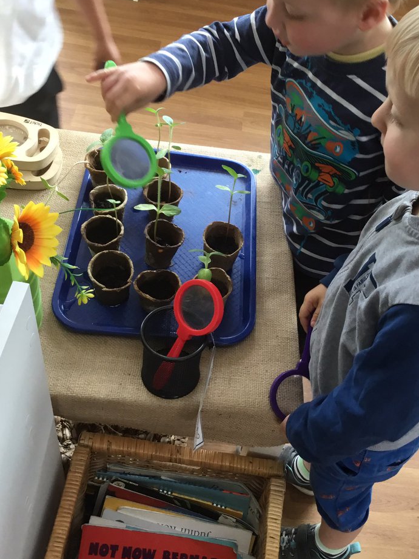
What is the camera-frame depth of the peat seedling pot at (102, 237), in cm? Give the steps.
Edges: (80, 232), (124, 232)
Real size parallel to the image plane ~ 6.8 cm
Size in the image = 124 - 80 = 44 px
Focal length ~ 580 px
Depth = focal length * real size / size in the image = 580 * 6.8 / 44 = 89.6 cm
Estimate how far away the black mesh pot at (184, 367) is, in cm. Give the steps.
Edges: (170, 306), (170, 400)
Real size parallel to the image plane ~ 12.4 cm
Size in the image = 400 - 306 = 94 px
Depth = focal length * real size / size in the image = 580 * 12.4 / 94 = 76.5 cm
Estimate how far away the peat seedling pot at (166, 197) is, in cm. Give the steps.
Edges: (143, 191), (172, 218)
Real size parallel to the image plane ~ 6.6 cm
Size in the image = sqrt((172 - 143)**2 + (218 - 191)**2) = 40 px
Depth = focal length * real size / size in the image = 580 * 6.6 / 40 = 95.7 cm
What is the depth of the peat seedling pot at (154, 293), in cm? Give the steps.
Edges: (133, 286), (180, 286)
Real size parallel to the image plane ~ 7.1 cm
Size in the image = 180 - 133 = 47 px
Depth = focal length * real size / size in the image = 580 * 7.1 / 47 = 87.6 cm
